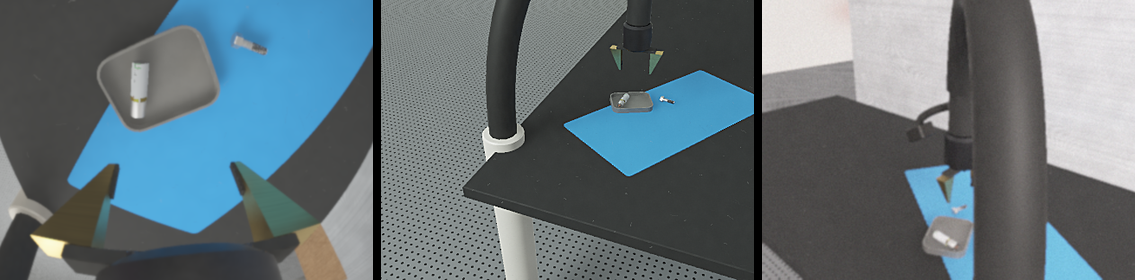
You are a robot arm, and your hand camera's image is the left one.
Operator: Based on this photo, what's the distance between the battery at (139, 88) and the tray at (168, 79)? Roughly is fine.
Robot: The real-world distance between the battery at (139, 88) and the tray at (168, 79) is approximately 3 centimeters.
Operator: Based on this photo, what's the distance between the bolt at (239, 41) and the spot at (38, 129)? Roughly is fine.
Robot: The real-world distance between the bolt at (239, 41) and the spot at (38, 129) is approximately 23 centimeters.
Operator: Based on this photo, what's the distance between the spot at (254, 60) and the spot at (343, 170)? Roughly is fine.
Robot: The real-world distance between the spot at (254, 60) and the spot at (343, 170) is approximately 30 centimeters.
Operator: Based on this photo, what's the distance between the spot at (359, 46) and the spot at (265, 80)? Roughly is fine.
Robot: The real-world distance between the spot at (359, 46) and the spot at (265, 80) is approximately 16 centimeters.
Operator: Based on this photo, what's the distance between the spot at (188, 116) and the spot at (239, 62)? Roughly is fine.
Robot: The real-world distance between the spot at (188, 116) and the spot at (239, 62) is approximately 7 centimeters.
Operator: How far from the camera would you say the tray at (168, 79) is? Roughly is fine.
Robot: In camera coordinates, the tray at (168, 79) has a depth of 18 centimeters.
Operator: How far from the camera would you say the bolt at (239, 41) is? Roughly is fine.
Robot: The distance between the camera and the bolt at (239, 41) comes out to 16 centimeters.
